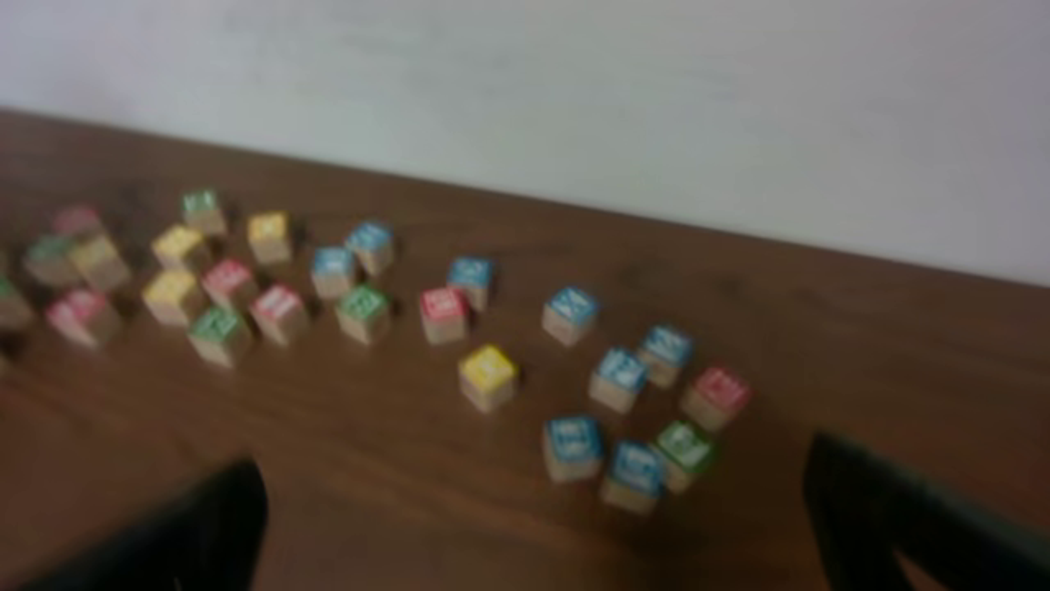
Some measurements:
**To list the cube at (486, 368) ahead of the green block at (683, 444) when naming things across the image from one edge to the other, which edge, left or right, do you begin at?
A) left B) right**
A

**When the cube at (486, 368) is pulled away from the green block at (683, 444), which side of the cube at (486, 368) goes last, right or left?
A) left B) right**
B

